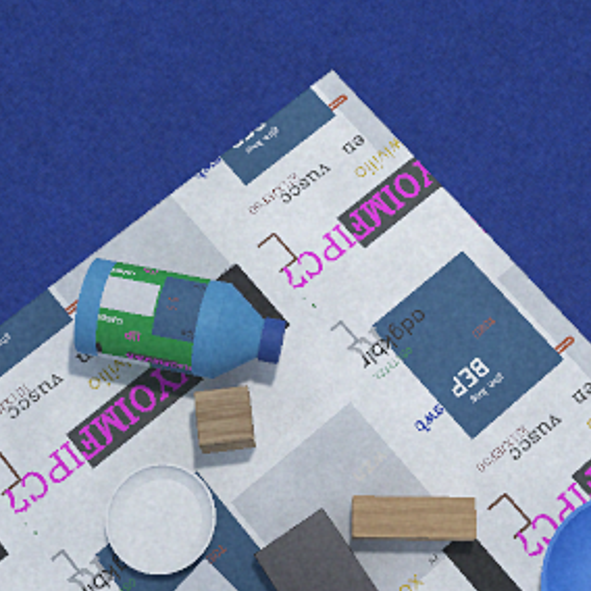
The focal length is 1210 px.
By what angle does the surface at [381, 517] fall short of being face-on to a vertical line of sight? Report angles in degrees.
0
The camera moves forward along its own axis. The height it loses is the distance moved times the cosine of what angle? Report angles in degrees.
17
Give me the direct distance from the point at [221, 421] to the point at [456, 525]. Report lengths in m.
0.17
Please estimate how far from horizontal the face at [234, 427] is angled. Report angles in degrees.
1
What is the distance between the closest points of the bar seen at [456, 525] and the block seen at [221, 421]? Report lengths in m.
0.07
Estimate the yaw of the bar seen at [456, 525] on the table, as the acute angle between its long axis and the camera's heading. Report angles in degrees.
86
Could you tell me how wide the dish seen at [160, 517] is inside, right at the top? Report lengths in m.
0.07
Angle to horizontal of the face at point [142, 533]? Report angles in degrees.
0
